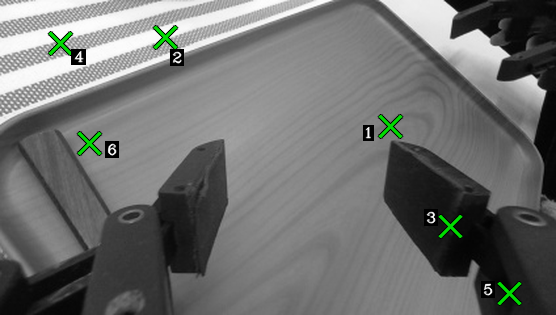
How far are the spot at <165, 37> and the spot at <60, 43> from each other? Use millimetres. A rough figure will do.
61

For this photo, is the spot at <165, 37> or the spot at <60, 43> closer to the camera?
spot at <60, 43>

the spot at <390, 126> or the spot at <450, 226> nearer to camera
spot at <450, 226>

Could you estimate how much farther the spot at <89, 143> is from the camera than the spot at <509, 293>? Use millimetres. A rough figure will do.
79

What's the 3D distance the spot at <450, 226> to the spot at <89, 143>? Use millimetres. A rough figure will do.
156

